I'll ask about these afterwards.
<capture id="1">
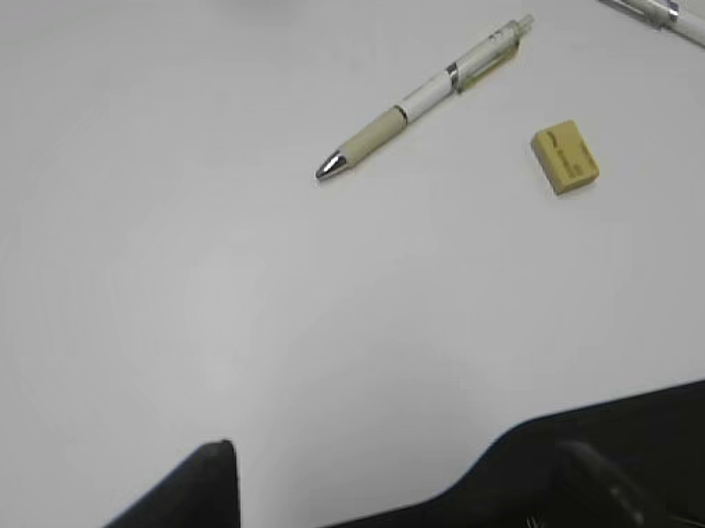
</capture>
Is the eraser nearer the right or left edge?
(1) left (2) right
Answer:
2
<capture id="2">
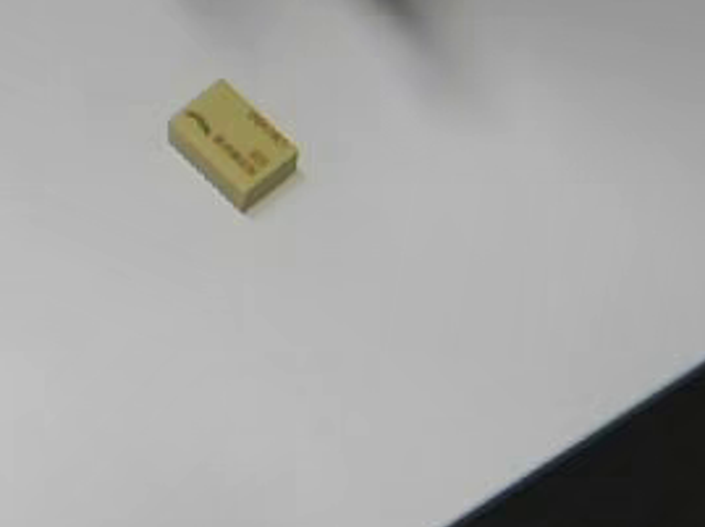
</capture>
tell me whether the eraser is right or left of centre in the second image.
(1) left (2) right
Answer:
1
